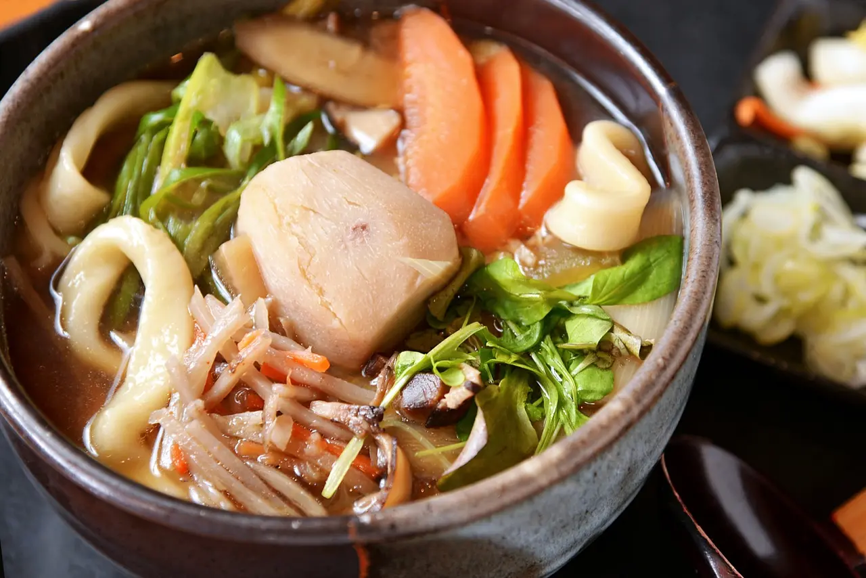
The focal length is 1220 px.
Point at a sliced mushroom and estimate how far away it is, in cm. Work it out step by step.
Position in the image: (321, 61)
Opposite edges: (235, 28), (399, 91)
Apparent size = √((399 − 235)² + (91 − 28)²) = 176 px
Real size ≈ 4.1 cm
Distance = focal length × real size ÷ apparent size = 1220 × 4.1 ÷ 176 = 28.4 cm
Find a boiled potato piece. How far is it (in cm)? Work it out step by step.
Position in the image: (346, 251)
Opposite edges: (262, 172), (417, 321)
Apparent size = √((417 − 262)² + (321 − 172)²) = 215 px
Real size ≈ 4.3 cm
Distance = focal length × real size ÷ apparent size = 1220 × 4.3 ÷ 215 = 24.4 cm
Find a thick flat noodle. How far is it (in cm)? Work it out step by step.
Position in the image: (151, 326)
Opposite edges: (127, 216), (129, 457)
Apparent size = √((129 − 127)² + (457 − 216)²) = 241 px
Real size ≈ 4.8 cm
Distance = focal length × real size ÷ apparent size = 1220 × 4.8 ÷ 241 = 24.3 cm
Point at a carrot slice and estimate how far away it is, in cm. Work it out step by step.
Position in the image: (441, 114)
Opposite edges: (425, 9), (458, 223)
Apparent size = √((458 − 425)² + (223 − 9)²) = 217 px
Real size ≈ 4.8 cm
Distance = focal length × real size ÷ apparent size = 1220 × 4.8 ÷ 217 = 27.0 cm
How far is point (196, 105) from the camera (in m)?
0.27
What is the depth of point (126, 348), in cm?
24.5
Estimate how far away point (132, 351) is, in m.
0.24
